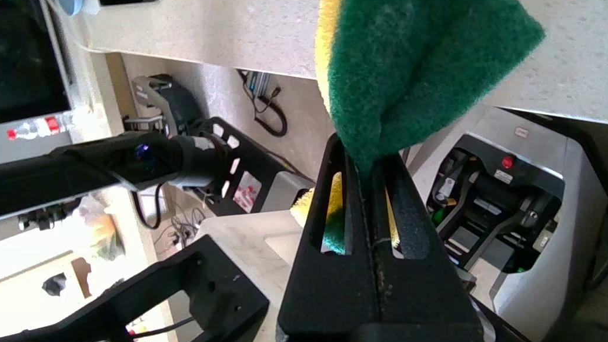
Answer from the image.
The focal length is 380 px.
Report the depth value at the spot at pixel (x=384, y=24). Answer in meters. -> Around 0.088 m.
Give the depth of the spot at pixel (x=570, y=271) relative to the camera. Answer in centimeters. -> Around 87.7 cm.
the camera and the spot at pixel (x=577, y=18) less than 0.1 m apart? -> Nope.
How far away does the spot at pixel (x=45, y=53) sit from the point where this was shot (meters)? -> Around 1.206 m.
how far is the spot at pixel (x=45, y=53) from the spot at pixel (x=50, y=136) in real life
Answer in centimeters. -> Around 30.2 cm.
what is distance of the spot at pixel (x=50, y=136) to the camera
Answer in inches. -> Around 53.5 in.
